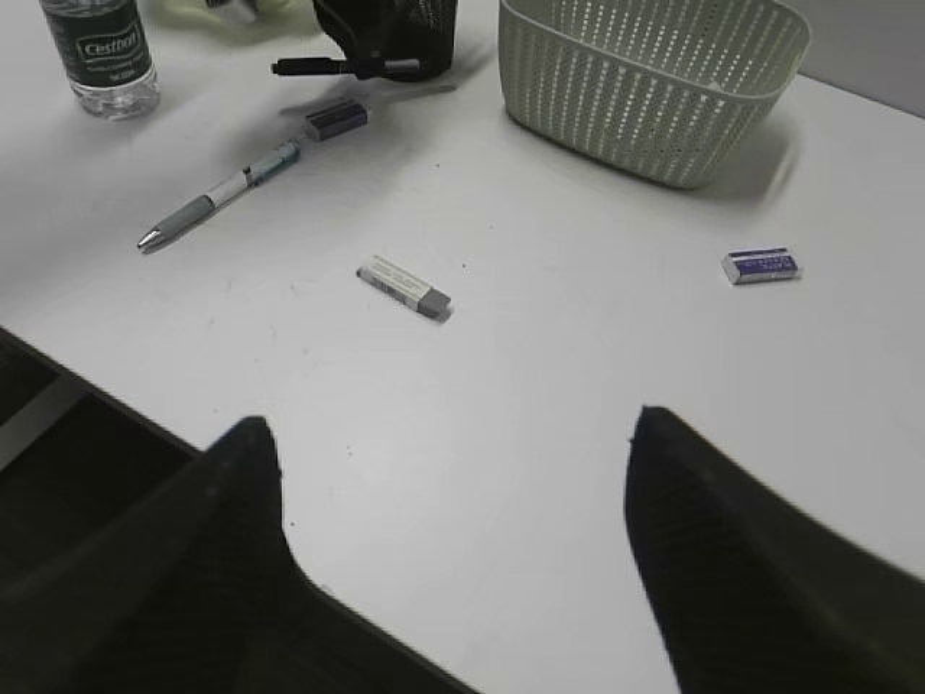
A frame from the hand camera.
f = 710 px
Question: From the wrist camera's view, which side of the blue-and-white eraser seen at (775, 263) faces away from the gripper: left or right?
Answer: right

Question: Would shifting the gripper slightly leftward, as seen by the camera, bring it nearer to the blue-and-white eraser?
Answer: no

